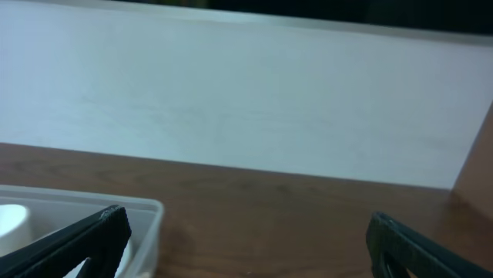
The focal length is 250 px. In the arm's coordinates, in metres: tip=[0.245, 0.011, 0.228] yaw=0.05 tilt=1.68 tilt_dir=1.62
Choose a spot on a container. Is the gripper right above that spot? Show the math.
Container: pixel (58, 207)
Going straight down, the gripper lands: below the image
Offset right in the image: about -0.239 m
Offset up in the image: about 0.200 m
Image right, in the arm's axes = (cos(yaw), sin(yaw)) = (cos(0.05), sin(0.05)) = (0.999, 0.050)
Image up, in the arm's axes = (-sin(yaw), cos(yaw)) = (-0.050, 0.999)
Move = offset right * image right + offset up * image up = -0.239 * (0.999, 0.050) + 0.200 * (-0.050, 0.999) = (-0.249, 0.188) m
New position = tip + move = (0.245, 0.011) + (-0.249, 0.188) = (-0.004, 0.199) m
Distance to move = sqrt((-0.249)^2 + 0.188^2) = 0.312 m
Lined up (within 0.02 m)? 0.312 >= 0.02, so no
